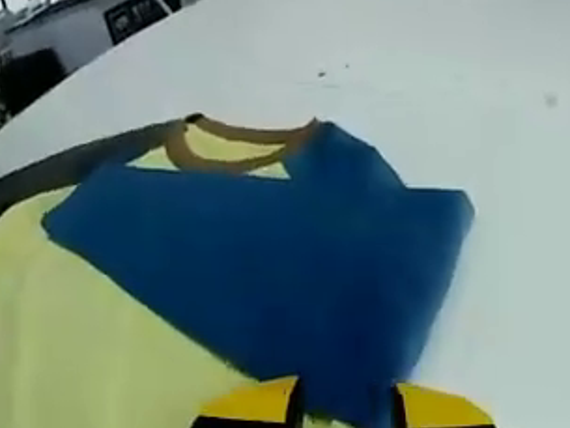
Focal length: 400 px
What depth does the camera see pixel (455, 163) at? 25.6 centimeters
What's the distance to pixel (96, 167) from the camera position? 32.3 centimeters
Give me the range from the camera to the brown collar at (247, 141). 31.2 centimeters
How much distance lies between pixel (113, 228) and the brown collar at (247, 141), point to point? 12.6 centimeters
